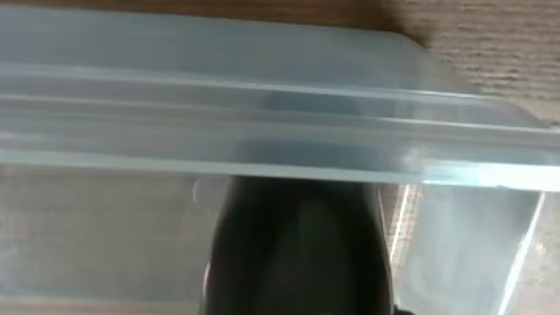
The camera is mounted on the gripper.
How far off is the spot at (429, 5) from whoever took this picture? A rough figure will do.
0.15 m
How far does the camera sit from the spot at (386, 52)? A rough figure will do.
0.15 m
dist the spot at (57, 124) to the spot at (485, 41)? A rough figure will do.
0.13 m
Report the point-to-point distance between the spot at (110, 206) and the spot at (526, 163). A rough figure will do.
0.15 m
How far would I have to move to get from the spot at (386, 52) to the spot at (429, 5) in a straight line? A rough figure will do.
0.02 m
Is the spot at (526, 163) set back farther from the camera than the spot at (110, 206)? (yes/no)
no
